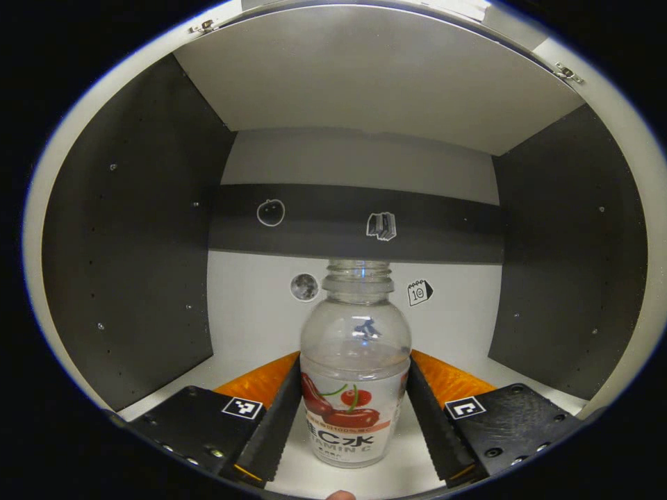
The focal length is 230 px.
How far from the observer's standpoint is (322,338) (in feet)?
0.338

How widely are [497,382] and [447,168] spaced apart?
39.1 cm

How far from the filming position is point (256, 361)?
29.5 centimetres

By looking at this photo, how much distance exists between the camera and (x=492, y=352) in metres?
0.276

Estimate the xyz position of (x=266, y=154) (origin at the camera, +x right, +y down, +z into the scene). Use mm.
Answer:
(-106, -165, 302)

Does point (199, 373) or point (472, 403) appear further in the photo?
point (199, 373)

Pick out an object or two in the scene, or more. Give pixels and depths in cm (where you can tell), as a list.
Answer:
- dark band (357, 222)
- pale shelf floor (357, 478)
- bottle (355, 360): 9.2 cm

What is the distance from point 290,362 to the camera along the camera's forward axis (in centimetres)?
12.4

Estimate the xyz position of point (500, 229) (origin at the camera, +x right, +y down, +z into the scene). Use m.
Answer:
(0.281, -0.041, 0.298)

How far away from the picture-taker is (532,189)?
21.2 centimetres

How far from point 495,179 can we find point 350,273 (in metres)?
0.374

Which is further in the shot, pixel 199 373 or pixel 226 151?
pixel 226 151

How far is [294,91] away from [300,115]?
5.8 centimetres

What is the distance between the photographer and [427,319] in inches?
11.61

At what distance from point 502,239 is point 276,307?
38.1 cm

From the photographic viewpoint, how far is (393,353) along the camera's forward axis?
96 mm

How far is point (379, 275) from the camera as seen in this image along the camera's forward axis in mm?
110

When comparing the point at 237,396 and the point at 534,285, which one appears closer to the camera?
the point at 237,396
